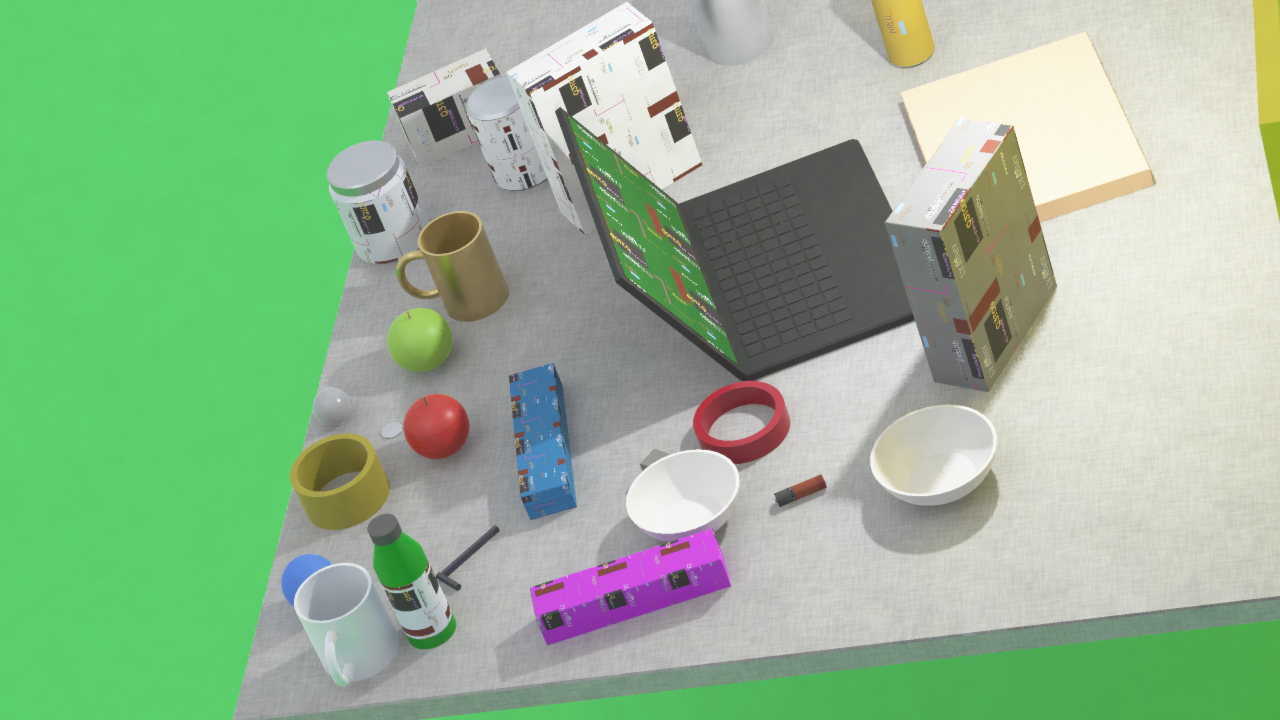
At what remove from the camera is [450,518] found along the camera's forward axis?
3357 millimetres

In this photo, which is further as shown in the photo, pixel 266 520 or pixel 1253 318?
pixel 266 520

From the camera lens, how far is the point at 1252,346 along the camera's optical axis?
3.210 m

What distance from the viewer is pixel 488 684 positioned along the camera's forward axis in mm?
3166

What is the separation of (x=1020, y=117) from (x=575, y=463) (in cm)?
61.3

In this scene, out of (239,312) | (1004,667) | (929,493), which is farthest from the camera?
(239,312)

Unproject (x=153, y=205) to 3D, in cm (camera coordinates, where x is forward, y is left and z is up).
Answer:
(523.7, 76.1, 24.2)

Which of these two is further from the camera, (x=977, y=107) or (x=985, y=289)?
(x=977, y=107)

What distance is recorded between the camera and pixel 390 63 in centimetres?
534.3

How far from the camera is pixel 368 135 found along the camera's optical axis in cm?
521.1

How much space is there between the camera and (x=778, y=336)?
3.401 metres

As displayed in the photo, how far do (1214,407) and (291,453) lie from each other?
6.043 ft

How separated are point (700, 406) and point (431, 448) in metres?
0.281

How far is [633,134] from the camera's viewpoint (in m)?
3.603

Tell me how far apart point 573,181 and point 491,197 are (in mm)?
172

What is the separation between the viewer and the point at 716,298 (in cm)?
347.4

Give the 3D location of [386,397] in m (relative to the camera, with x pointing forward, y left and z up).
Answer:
(3.528, 0.267, -0.039)
